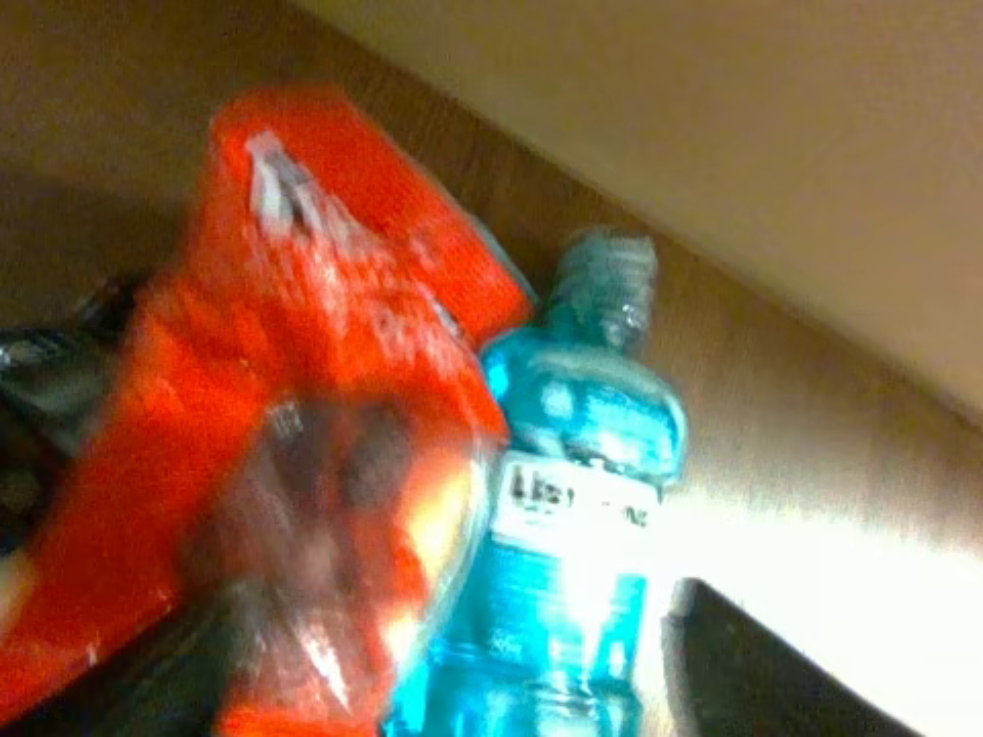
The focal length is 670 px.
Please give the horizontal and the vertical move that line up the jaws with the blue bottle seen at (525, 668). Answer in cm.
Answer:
Right 2 cm / down 9 cm.
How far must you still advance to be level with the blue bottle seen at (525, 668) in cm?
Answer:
7 cm.
